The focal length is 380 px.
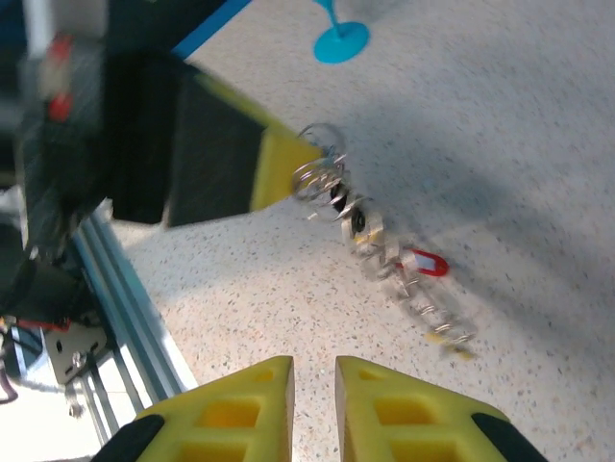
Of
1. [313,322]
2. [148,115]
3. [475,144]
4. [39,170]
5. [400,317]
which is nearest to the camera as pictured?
[39,170]

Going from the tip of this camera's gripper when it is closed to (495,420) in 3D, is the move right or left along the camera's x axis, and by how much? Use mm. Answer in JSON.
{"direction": "right", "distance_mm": 29}

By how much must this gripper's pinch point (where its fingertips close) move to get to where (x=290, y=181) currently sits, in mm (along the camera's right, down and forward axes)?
(-9, -57, 62)

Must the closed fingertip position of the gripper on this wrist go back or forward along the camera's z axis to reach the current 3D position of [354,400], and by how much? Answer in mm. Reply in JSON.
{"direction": "back", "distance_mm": 25}

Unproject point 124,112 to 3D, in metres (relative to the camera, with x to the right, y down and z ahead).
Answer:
(-0.062, -0.041, 0.126)

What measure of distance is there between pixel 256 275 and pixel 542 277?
0.807ft

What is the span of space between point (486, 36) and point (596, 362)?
13.41 inches

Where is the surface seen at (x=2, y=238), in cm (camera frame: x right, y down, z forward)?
(-28.7, 0.3, 34.9)

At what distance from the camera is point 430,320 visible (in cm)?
29.8

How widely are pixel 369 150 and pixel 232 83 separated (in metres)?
0.251

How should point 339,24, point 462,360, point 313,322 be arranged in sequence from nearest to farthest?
point 462,360 → point 313,322 → point 339,24

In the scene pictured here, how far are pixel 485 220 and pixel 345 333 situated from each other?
0.152m

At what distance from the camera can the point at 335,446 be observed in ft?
0.921

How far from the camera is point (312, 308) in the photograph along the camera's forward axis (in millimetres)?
336

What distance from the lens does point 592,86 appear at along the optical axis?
13.30 inches

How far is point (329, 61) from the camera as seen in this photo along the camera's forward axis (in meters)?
0.474

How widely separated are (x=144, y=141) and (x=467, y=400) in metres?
0.130

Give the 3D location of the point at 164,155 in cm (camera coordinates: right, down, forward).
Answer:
(-5.4, -3.0, 14.1)

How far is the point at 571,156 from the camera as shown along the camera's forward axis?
0.317 metres

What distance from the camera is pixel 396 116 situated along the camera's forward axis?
0.400m

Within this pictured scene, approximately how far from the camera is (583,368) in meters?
0.251

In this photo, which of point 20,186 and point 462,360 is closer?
point 20,186

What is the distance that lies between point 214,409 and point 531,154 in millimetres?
352

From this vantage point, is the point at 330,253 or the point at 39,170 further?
the point at 330,253

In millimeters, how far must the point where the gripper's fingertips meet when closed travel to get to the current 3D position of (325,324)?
237

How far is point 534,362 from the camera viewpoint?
261 mm
